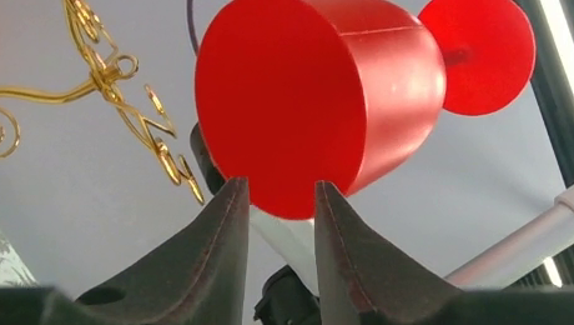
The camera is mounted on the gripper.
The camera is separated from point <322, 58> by 0.172 metres.
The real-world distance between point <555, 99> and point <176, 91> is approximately 2.905 metres.
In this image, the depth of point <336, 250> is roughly 0.097 metres.
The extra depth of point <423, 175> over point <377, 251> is 0.957 metres.
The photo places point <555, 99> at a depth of 3.184 metres.
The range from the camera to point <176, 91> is 0.930 metres.
